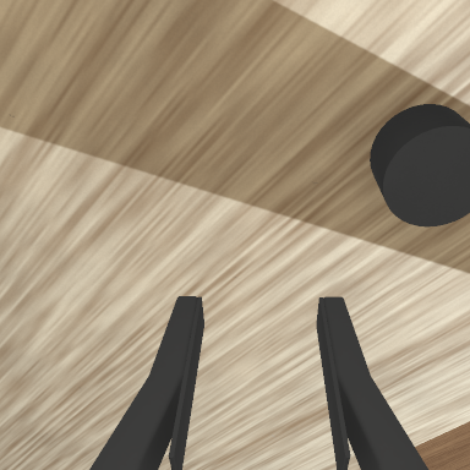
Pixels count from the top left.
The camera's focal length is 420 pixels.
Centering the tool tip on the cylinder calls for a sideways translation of 64 millimeters to the right.
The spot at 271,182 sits 90 millimeters from the gripper's fingertips.
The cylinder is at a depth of 154 millimeters.
